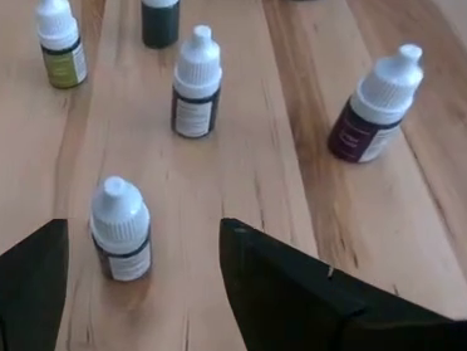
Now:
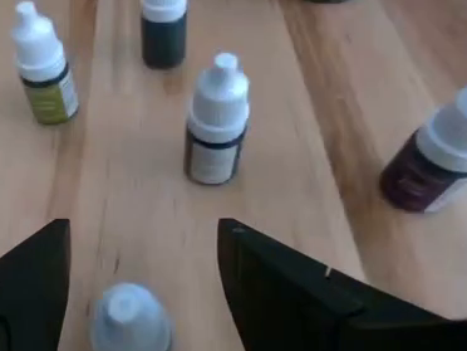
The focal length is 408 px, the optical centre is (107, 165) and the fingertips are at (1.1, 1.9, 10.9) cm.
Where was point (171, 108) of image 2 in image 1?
[163, 78]
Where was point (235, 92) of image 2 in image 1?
[209, 55]
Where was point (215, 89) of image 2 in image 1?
[194, 53]
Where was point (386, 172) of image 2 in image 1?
[332, 131]
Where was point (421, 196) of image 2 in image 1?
[355, 147]
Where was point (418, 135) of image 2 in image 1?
[352, 97]
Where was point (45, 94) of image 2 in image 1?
[60, 61]
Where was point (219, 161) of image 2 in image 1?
[197, 116]
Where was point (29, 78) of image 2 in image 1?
[48, 46]
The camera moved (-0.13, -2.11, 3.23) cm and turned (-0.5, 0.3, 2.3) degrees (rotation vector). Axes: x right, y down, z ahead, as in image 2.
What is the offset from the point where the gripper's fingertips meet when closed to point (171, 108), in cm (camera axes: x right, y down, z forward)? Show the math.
In image 1: (163, 78)
Lens distortion: small
With the camera's turn undone = (163, 78) rotated by (0.5, -0.3, -2.3) degrees = (157, 72)
Shift in y = 72 - 108 = -36 px
Pixels from centre = 72 - 165 = -93 px
Depth = (focal length * move down - pixels from centre * move ahead) / shift = (408 * (-2.11) - (-93) * 3.23) / (-36) = (-860.88 - (-300.39)) / (-36) = -560.49 / (-36) = 15.6 cm
Right of the camera = (x - centre x) * depth / focal length = (171 - 107) * 15.6 / 408 = 2.4 cm
Down from the camera = (y - centre y) * depth / focal length = (108 - 165) * 15.6 / 408 = -2.2 cm
From the fingertips = (right, down, depth) - fingertips = (2.4, -2.2, 15.6) - (1.1, 1.9, 10.9) = (1.3, -4.1, 4.7) cm
Would closing now pinch that exact spot? no
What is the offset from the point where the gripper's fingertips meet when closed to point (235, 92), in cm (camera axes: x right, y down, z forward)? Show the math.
In image 1: (209, 55)
Lens distortion: small
With the camera's turn undone = (209, 55) rotated by (0.5, -0.3, -2.3) degrees = (202, 47)
Shift in y = 47 - 92 = -45 px
Pixels from centre = 47 - 165 = -118 px
Depth = (focal length * move down - pixels from centre * move ahead) / shift = (408 * (-2.11) - (-118) * 3.23) / (-45) = (-860.88 - (-381.14)) / (-45) = -479.74 / (-45) = 10.7 cm
Right of the camera = (x - centre x) * depth / focal length = (235 - 107) * 10.7 / 408 = 3.4 cm
Down from the camera = (y - centre y) * depth / focal length = (92 - 165) * 10.7 / 408 = -1.9 cm
From the fingertips = (right, down, depth) - fingertips = (3.4, -1.9, 10.7) - (1.1, 1.9, 10.9) = (2.3, -3.8, -0.2) cm
Would closing now pinch that exact spot? no
